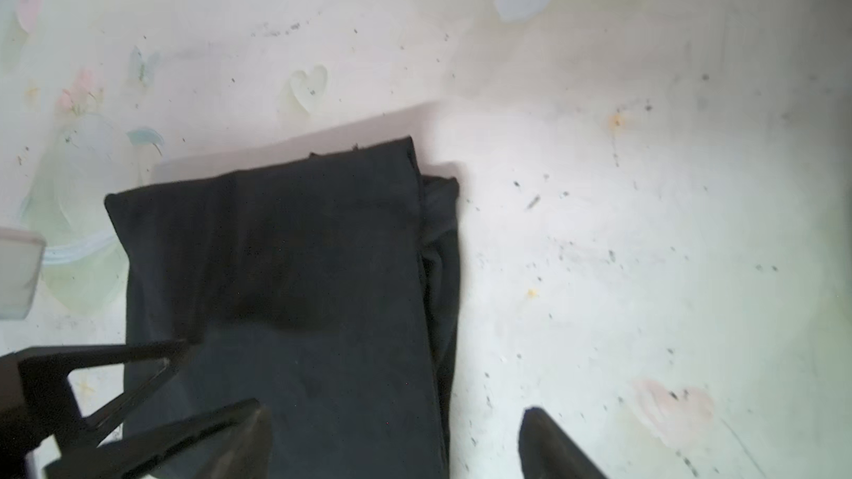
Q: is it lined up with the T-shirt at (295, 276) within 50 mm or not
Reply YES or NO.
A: NO.
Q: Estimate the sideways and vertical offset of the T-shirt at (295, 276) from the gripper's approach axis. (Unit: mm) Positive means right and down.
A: (-69, 52)
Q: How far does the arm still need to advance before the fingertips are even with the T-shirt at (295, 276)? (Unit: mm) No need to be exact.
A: 143
